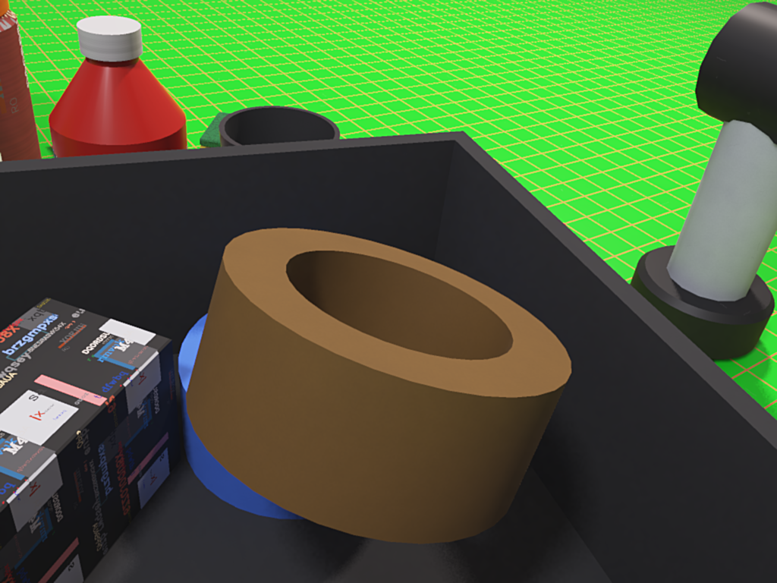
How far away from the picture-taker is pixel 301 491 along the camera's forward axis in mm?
198

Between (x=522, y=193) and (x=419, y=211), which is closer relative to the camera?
(x=522, y=193)

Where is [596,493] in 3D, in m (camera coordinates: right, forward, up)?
(0.091, 0.325, -0.088)

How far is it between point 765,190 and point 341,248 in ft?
0.89

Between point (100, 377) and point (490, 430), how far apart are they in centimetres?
16.3

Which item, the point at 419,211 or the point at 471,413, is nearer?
the point at 471,413

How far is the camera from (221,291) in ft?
0.70

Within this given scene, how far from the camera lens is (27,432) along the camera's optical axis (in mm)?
260

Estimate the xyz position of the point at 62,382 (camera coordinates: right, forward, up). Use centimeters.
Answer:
(-12.3, 28.1, -3.4)

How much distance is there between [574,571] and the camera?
0.33m

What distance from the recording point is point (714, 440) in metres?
0.26

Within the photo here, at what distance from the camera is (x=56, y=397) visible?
0.28m

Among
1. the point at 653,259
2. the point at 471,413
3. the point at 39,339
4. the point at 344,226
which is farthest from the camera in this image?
the point at 653,259

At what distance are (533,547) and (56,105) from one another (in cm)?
32.0

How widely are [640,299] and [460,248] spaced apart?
13.5 cm

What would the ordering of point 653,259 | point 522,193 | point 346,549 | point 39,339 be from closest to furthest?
point 39,339, point 346,549, point 522,193, point 653,259

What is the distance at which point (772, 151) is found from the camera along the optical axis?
0.40 metres

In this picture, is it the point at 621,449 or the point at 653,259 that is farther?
the point at 653,259

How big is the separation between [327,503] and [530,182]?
1.599 ft

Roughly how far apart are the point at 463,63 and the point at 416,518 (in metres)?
0.76

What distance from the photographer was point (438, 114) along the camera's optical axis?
0.74m

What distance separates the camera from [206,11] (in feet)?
3.06

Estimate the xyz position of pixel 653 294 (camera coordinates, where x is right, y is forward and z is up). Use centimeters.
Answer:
(16.4, 46.2, -0.2)
